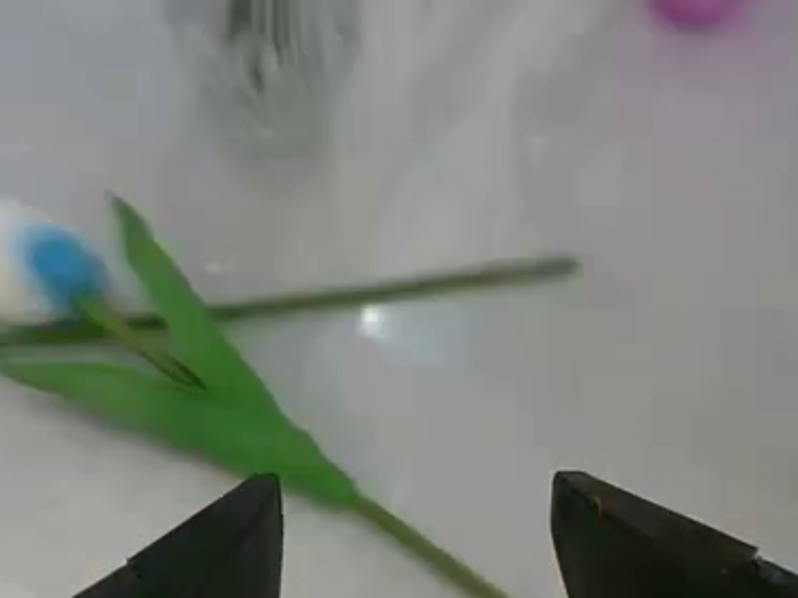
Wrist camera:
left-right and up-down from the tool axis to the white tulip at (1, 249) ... 10.2 centimeters left, 2.9 centimeters up
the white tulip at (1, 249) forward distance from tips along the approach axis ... 8.7 centimeters
